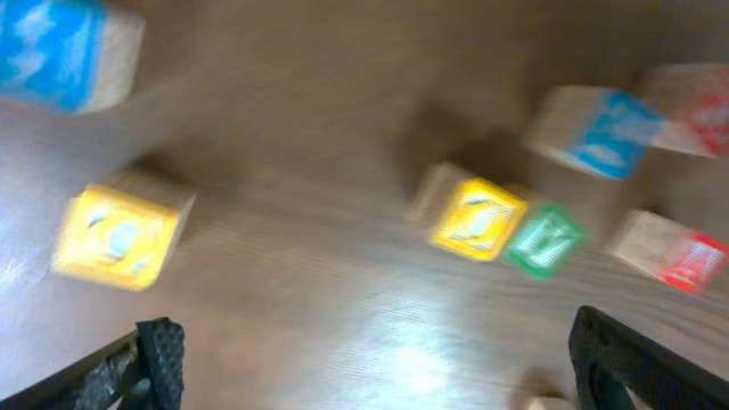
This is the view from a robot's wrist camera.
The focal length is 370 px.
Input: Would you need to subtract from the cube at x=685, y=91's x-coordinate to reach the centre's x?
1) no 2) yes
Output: 2)
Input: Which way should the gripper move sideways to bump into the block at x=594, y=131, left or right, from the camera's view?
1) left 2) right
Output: 2)
